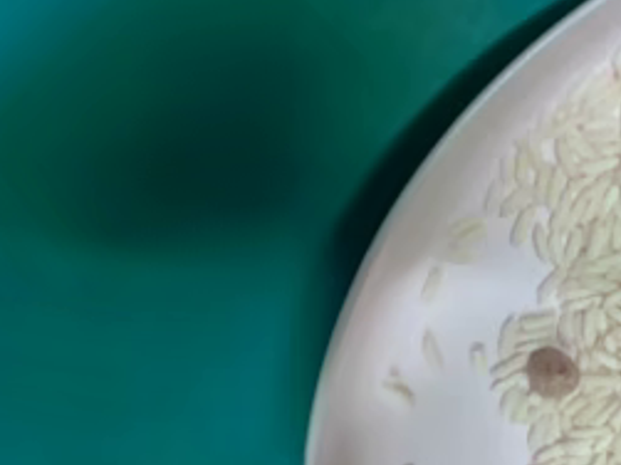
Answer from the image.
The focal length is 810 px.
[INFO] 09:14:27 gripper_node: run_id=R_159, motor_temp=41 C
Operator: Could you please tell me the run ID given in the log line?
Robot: The run ID is R_159.
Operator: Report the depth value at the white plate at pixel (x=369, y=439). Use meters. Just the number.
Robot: 0.147
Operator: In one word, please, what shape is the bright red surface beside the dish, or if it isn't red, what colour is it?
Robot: Teal
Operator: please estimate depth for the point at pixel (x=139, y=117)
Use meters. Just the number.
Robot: 0.138
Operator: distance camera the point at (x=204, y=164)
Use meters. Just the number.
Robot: 0.140
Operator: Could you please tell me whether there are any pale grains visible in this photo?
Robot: Yes, there are.
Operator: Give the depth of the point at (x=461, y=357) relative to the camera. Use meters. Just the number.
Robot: 0.146
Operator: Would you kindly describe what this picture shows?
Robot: Part of a white plate holding pale, rice-like grains and a small round brown object rests against a blurry blue-green surface.
